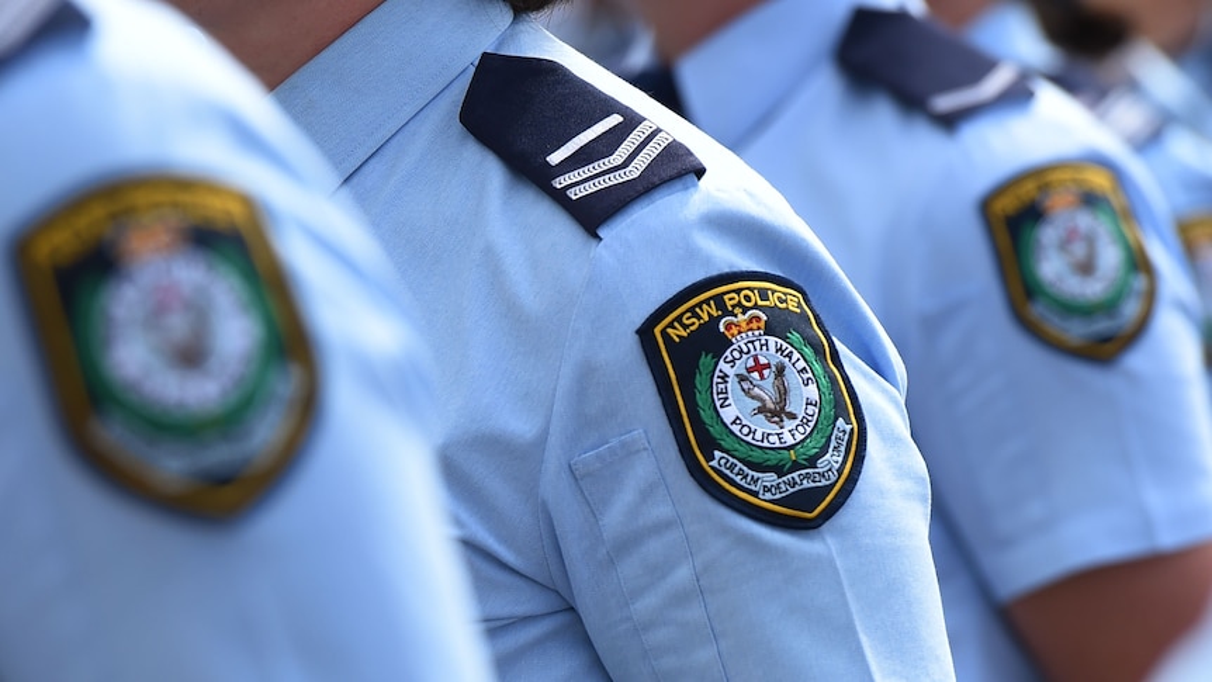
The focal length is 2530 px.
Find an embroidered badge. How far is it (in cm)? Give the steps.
Pixel: (170, 342)
Edge pixels: (103, 190), (243, 505)
Apparent size = sqrt((243 - 103)^2 + (505 - 190)^2) = 345 px
Real size ≈ 9.6 cm
Distance from the camera = focal length * real size / apparent size = 2530 * 9.6 / 345 = 70.4 cm
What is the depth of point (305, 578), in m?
0.71
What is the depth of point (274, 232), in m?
0.72
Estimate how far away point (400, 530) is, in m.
0.73
